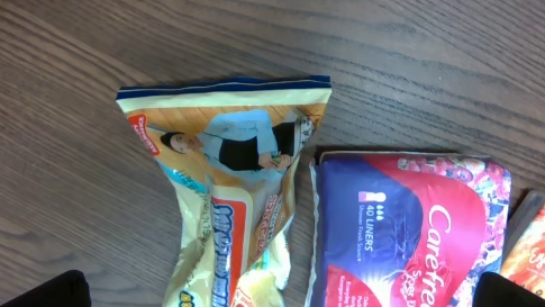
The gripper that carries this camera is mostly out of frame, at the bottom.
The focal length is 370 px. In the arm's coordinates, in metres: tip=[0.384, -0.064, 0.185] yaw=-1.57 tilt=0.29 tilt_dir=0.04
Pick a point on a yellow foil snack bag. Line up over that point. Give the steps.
Yellow foil snack bag: pixel (225, 129)
Spot straight below the gripper: (276, 189)
Gap right in the picture ≈ -0.032 m
Gap up in the picture ≈ 0.032 m
Picture right, in the arm's axes = (cos(yaw), sin(yaw)) = (cos(-1.57), sin(-1.57)) = (0.001, -1.000)
Picture up, in the arm's axes = (-sin(yaw), cos(yaw)) = (1.000, 0.001)
Move = gap right × picture right + gap up × picture up = -0.032 × (0.001, -1.000) + 0.032 × (1.000, 0.001) = (0.032, 0.032) m
Target = tip + move = (0.384, -0.064) + (0.032, 0.032) = (0.416, -0.032) m
Length of the move = √(0.032² + 0.032²) = 0.045 m
Lined up before moving (within 0.02 m)? 0.045 ≥ 0.02, so no
